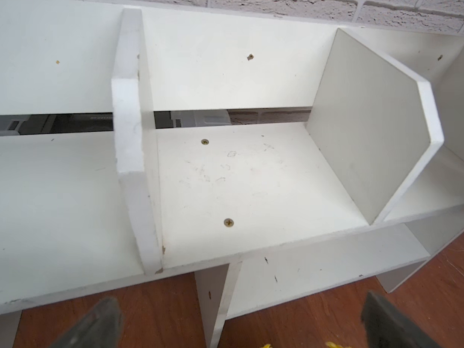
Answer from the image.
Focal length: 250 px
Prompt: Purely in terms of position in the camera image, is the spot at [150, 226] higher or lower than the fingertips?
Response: higher

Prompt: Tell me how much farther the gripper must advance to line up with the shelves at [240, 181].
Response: 5.3in

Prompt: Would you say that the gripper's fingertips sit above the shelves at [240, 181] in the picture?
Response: no

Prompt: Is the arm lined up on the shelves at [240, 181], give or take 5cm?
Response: yes

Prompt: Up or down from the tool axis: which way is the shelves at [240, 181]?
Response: down

